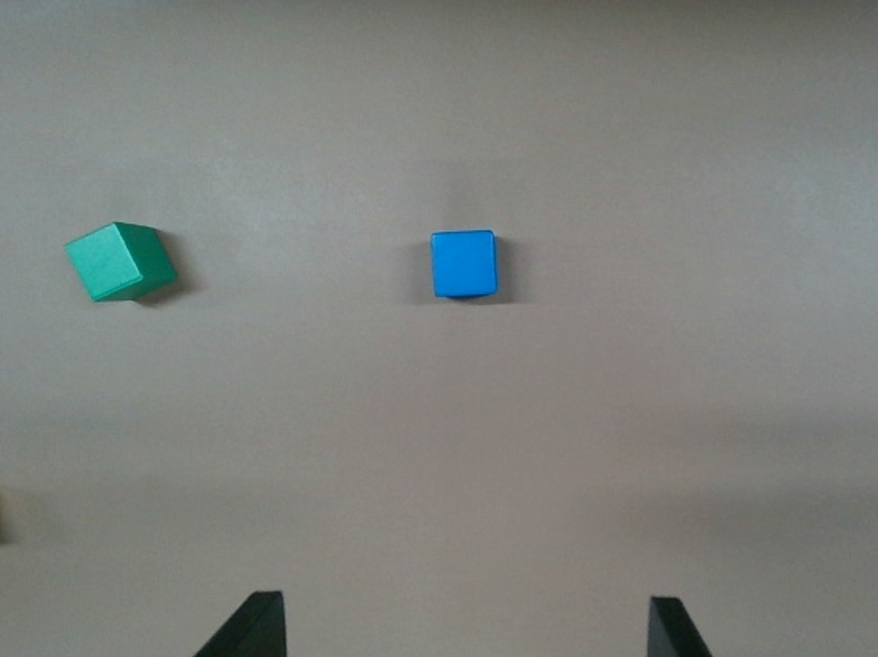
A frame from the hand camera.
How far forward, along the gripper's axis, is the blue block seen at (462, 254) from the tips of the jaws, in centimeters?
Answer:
Around 32.1 cm
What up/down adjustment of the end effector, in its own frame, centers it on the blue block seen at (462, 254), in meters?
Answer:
0.123 m up
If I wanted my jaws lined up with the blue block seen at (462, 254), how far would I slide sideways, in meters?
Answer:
0.025 m to the left
